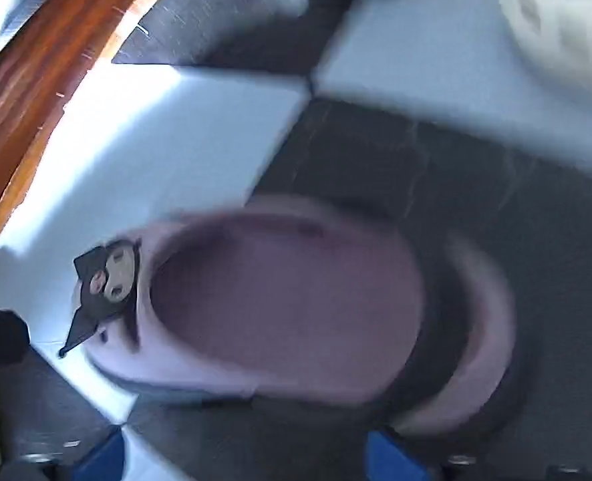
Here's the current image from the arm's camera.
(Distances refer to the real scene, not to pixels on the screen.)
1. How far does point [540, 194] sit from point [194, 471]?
265 mm
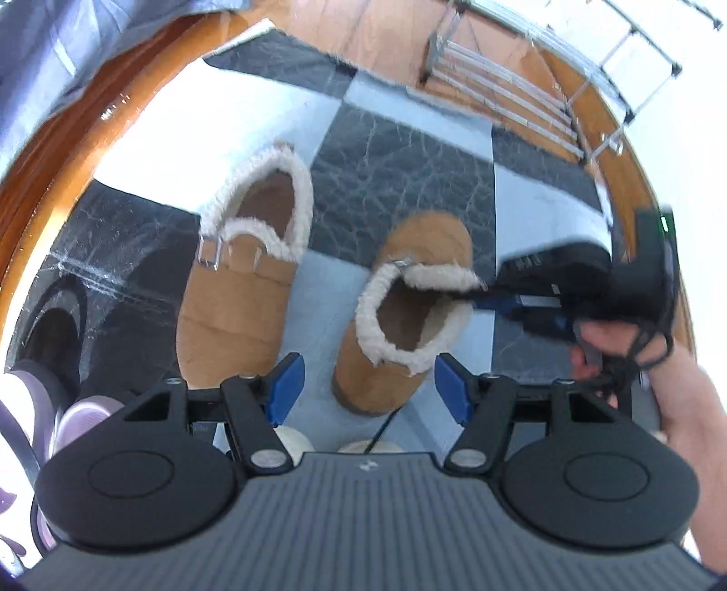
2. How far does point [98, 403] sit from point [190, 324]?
107 mm
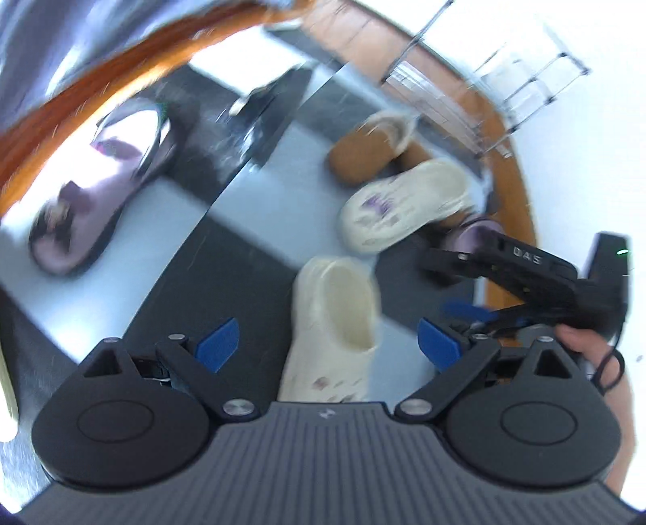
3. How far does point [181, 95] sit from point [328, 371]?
521 mm
